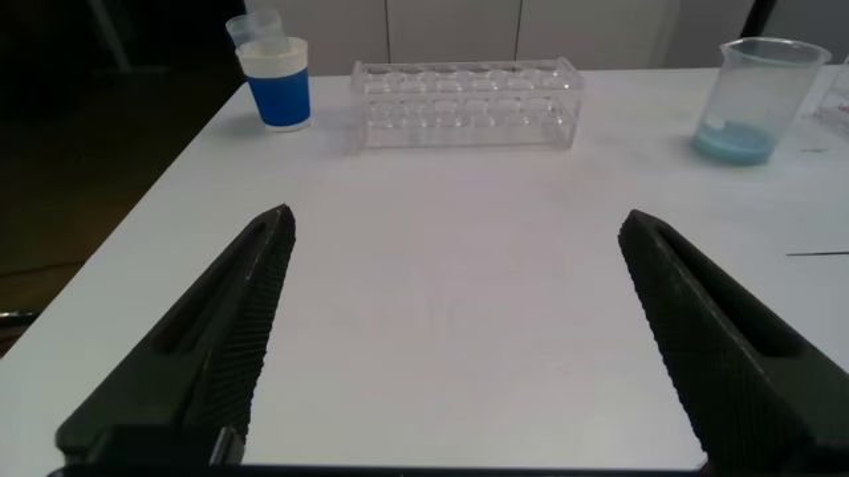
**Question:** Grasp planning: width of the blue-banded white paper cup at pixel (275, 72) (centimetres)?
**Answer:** About 6 cm, judging by the image.

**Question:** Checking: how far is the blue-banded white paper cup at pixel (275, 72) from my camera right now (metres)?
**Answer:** I'd say 0.46 m.

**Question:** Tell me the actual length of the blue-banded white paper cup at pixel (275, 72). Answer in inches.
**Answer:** I'd guess 3 in.

